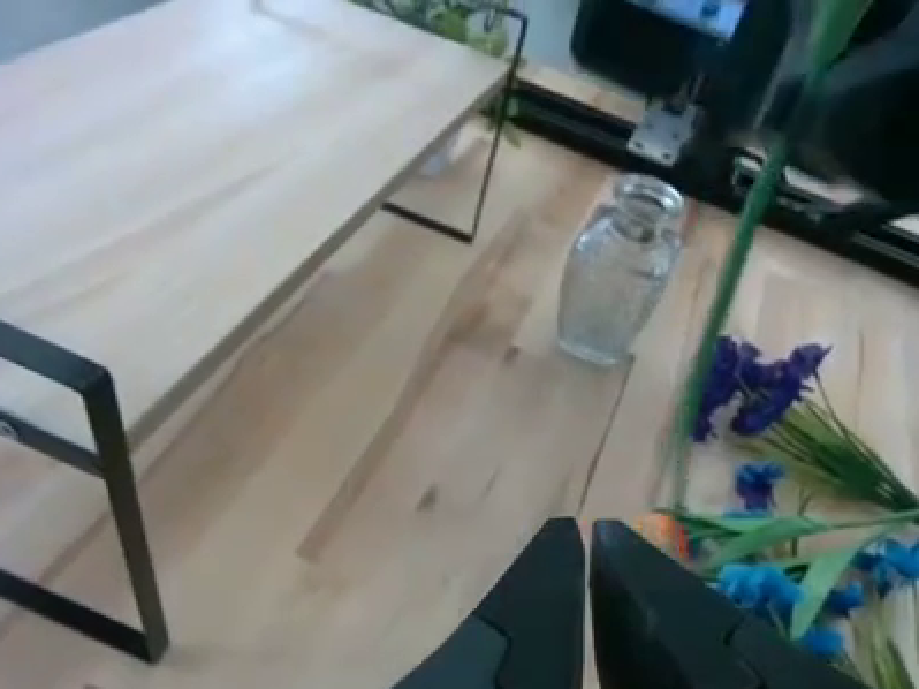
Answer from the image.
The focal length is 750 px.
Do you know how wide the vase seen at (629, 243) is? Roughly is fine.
60 mm

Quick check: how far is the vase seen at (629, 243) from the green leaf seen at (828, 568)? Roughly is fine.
218 mm

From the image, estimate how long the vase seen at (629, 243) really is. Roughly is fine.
119 mm

